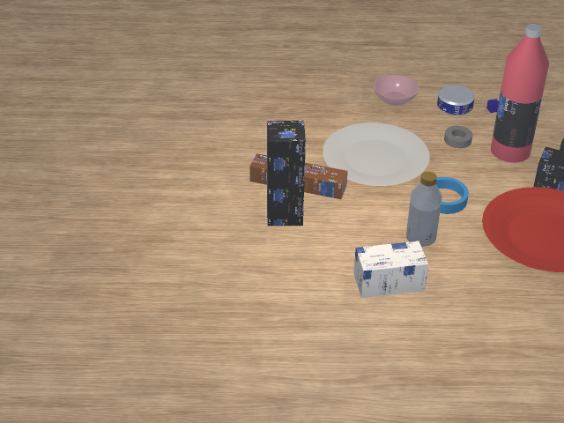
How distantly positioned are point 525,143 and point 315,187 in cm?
47.5

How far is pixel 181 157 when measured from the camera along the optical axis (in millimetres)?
2216

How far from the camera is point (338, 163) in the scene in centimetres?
218.6

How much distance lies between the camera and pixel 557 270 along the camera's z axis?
1910mm

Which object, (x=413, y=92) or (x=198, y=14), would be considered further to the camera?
(x=198, y=14)

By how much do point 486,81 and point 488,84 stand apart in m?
0.012

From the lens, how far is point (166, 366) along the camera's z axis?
5.737 feet

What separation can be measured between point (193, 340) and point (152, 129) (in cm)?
66.8

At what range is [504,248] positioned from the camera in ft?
6.466

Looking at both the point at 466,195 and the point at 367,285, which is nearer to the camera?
the point at 367,285

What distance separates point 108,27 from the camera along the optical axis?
265.3 centimetres

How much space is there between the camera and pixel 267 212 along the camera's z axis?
2.016 meters

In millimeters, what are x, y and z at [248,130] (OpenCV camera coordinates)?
(-75, -184, 2296)

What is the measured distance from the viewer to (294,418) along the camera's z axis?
166.4 cm

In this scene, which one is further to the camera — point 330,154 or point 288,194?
point 330,154

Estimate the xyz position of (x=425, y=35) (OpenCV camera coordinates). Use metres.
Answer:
(0.375, -0.461, 2.637)

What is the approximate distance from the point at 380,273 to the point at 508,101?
1.760ft
